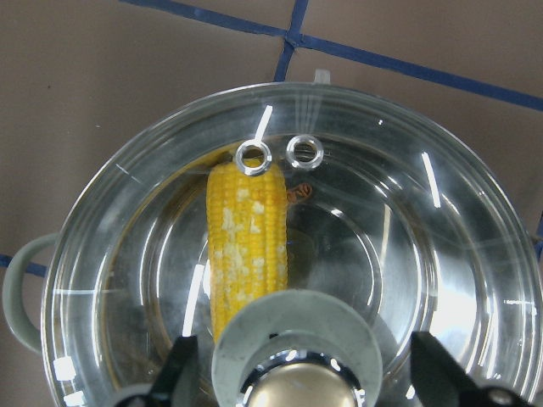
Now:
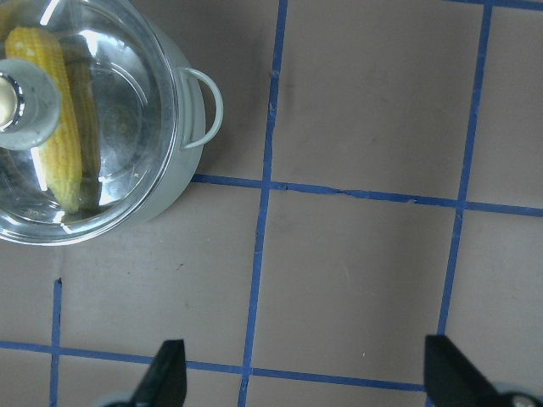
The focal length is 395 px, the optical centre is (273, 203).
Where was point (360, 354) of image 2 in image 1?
out of view
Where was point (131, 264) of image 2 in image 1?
out of view
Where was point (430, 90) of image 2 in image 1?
out of view
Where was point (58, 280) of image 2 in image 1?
out of view
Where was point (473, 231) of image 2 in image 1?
out of view
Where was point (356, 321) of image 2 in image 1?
out of view
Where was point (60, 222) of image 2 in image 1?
out of view
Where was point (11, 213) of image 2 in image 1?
out of view
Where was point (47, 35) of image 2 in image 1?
[279, 175]
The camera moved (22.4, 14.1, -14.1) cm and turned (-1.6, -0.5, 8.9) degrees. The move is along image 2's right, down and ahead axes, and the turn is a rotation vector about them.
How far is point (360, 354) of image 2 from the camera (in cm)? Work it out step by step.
Same point in image 1: out of view, so can't triangulate
Depth by eye ≈ 50.0 cm
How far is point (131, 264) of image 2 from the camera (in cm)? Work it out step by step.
Same point in image 1: out of view, so can't triangulate
Depth by eye ≈ 49.3 cm
